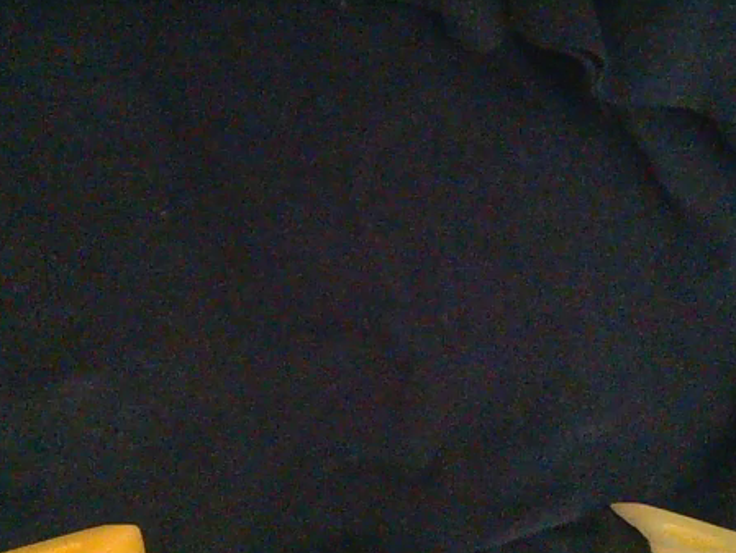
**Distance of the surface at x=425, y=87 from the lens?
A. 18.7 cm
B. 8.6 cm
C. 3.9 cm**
A. 18.7 cm

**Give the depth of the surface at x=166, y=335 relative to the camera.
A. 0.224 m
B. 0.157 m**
B. 0.157 m

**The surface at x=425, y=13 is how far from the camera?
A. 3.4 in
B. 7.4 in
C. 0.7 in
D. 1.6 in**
B. 7.4 in

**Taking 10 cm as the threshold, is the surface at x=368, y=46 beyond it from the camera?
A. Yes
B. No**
A. Yes

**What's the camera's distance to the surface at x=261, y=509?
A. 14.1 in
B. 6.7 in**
B. 6.7 in

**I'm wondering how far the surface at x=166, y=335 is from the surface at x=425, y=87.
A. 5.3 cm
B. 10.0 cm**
B. 10.0 cm

